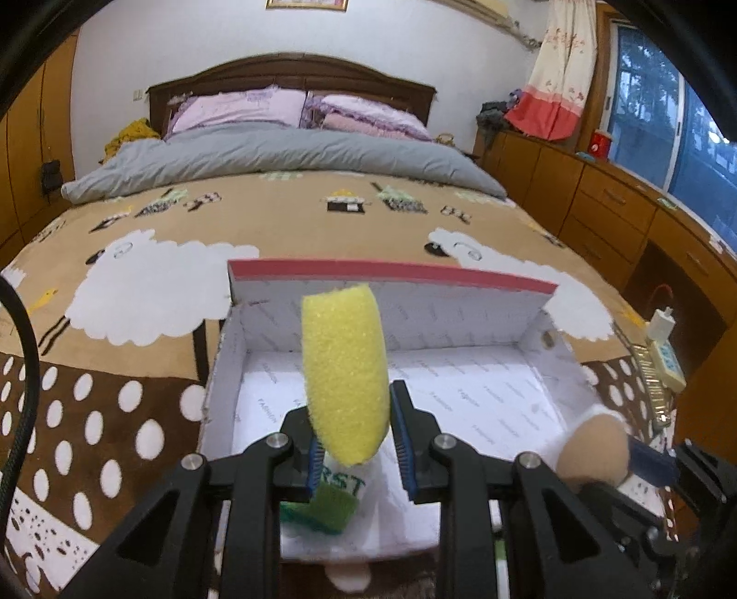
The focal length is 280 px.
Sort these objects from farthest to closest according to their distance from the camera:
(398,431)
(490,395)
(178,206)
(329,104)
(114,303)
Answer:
(329,104)
(178,206)
(114,303)
(490,395)
(398,431)

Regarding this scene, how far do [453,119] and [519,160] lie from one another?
67.1 cm

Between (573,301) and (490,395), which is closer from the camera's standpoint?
(490,395)

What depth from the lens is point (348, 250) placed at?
0.389 m

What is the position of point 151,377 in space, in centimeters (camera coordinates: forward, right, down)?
(18.6, -17.1, 5.2)

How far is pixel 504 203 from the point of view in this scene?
33.79 inches

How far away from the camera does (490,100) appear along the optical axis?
1.640m

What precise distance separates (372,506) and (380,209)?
20.79 inches

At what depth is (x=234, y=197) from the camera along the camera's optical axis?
542mm

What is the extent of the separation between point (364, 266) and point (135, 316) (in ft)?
0.829

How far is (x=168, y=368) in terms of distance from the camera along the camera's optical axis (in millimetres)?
195

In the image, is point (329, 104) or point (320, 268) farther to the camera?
point (329, 104)

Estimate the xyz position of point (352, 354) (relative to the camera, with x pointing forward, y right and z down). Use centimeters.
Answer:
(8.1, -0.1, 1.1)

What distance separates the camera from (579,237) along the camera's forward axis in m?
1.143

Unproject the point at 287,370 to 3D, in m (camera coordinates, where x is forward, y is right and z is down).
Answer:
(0.220, -0.056, 0.044)

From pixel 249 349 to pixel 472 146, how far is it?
2474mm

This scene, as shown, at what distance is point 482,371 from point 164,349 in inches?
11.43

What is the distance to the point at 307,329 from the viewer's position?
86mm

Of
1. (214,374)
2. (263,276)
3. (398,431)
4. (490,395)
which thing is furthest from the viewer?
(490,395)

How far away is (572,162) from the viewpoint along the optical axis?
1.070 metres

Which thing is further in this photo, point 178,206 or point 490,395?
point 178,206

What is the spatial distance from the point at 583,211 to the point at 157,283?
1.755 metres

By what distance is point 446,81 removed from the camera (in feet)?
5.020
